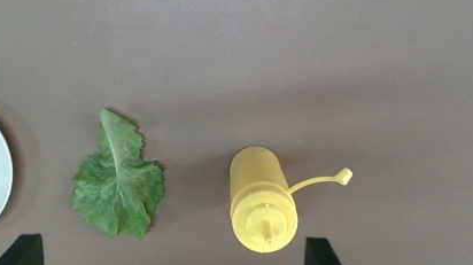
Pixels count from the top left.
**Question:** If the gripper swept sideways toward the leaf, which of its sides, right or left, would the gripper reach last, as seen from the camera?
**Answer:** left

**Question:** If columns are counted from the image's left edge, is the yellow squeeze bottle at (263, 204)'s column number minus the leaf's positive or negative?
**Answer:** positive

